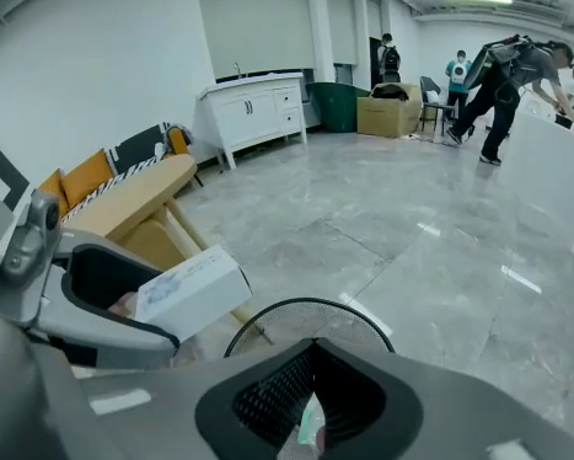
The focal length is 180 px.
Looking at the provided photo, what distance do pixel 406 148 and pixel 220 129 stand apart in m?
1.753

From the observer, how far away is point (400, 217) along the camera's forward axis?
0.761 metres

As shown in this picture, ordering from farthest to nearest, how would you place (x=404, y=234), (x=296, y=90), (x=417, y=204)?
(x=296, y=90)
(x=417, y=204)
(x=404, y=234)

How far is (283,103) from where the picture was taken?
1798mm

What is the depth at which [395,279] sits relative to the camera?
527mm

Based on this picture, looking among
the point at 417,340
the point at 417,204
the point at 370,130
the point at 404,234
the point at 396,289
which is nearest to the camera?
the point at 417,340

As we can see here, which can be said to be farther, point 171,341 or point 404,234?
point 404,234

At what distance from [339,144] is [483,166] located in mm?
1405

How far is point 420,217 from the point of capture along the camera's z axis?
729 mm

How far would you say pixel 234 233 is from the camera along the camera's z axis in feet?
3.079

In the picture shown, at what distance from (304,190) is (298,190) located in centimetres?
4.0

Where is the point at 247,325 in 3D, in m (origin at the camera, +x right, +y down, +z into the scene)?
(-0.062, 0.139, 0.257)

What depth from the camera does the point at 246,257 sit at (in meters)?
0.773

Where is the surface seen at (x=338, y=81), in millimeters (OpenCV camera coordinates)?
(808, -2648, 2799)

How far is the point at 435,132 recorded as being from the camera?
2.013 meters

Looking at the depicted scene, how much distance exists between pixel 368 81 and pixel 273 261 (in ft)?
12.051

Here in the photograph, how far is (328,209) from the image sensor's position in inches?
36.23

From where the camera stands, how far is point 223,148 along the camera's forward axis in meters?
1.768

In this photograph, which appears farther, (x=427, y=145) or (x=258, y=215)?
(x=427, y=145)

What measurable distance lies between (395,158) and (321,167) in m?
0.636

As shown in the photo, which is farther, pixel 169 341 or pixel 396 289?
pixel 396 289

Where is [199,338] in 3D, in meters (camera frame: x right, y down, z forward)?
(-0.290, 0.337, 0.525)

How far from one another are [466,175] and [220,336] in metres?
1.731
